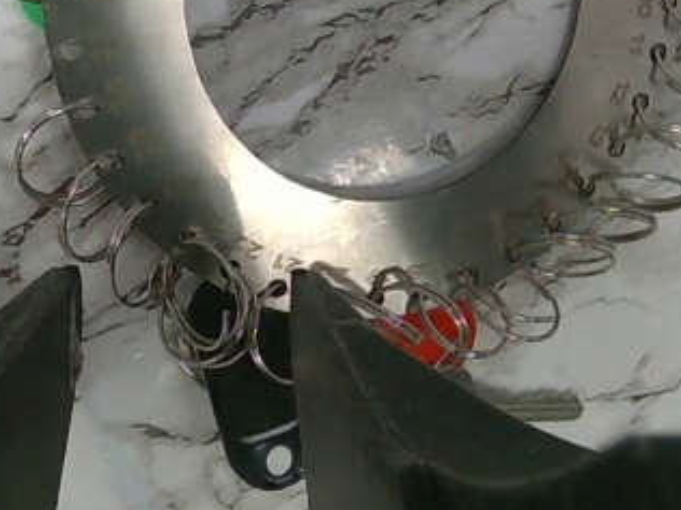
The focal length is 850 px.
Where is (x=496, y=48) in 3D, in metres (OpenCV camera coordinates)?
(0.034, -0.045, 0.188)

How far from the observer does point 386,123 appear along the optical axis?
7.31 inches

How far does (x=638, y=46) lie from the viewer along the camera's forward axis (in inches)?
7.72

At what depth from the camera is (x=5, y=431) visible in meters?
0.097

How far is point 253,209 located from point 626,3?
94 mm

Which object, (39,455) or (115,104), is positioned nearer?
(39,455)

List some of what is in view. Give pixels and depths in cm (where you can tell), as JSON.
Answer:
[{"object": "keyring", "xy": [139, 67]}, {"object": "black-headed key", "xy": [257, 427], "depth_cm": 18.2}, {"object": "red-headed key", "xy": [425, 336], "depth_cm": 19.6}]

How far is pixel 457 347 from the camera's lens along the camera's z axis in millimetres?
202

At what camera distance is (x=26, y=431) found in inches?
4.25

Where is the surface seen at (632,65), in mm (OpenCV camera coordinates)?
(65, -43, 197)

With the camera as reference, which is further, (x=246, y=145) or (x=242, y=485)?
(x=242, y=485)

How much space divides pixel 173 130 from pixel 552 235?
92 mm

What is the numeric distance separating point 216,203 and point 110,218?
23 millimetres

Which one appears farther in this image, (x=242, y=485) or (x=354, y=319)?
(x=242, y=485)

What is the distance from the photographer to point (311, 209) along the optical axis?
18.3cm

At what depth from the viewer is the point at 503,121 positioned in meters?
0.194

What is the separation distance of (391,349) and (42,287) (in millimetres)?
58

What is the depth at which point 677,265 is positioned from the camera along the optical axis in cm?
22.0
